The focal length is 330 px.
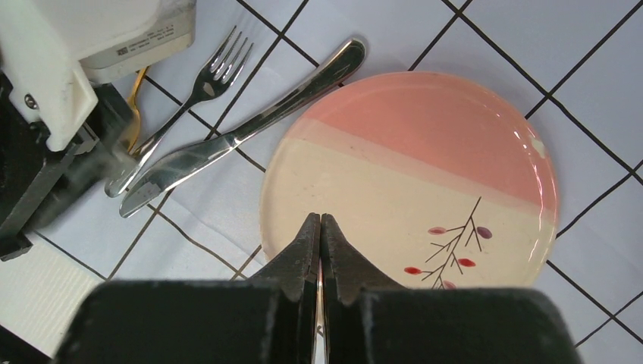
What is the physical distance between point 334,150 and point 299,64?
0.06 m

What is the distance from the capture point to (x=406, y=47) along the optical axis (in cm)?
21.7

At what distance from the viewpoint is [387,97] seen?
0.22m

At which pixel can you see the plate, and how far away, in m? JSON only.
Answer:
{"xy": [409, 182], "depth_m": 0.232}

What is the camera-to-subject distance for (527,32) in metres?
0.21

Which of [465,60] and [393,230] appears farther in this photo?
[393,230]

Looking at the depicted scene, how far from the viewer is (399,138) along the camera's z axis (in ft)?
0.74

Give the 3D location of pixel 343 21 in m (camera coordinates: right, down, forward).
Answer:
(0.013, -0.106, 0.216)

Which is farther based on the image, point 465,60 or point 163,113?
point 163,113

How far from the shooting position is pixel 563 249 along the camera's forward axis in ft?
0.80

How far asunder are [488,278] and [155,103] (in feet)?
0.92

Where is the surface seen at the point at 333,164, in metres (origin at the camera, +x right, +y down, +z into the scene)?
(0.006, -0.012, 0.232)

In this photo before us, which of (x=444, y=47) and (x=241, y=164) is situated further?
(x=241, y=164)

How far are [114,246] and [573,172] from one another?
35.7cm

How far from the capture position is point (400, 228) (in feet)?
0.79

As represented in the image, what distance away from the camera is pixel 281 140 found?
225 mm

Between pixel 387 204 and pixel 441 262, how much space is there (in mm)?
62

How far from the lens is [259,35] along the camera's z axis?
0.22 meters
